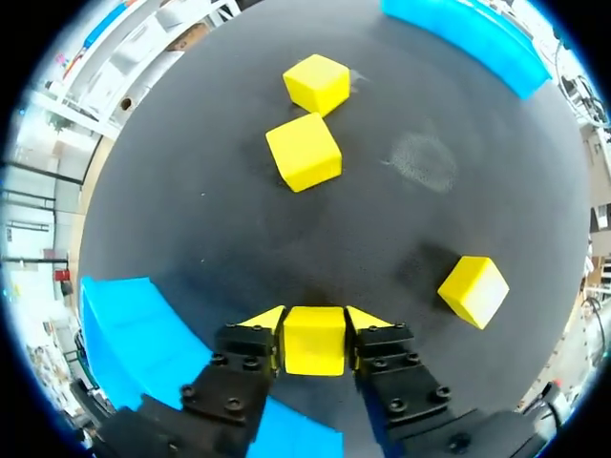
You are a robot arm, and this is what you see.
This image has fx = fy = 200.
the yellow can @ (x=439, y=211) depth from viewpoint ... not in the image
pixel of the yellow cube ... (x=315, y=340)
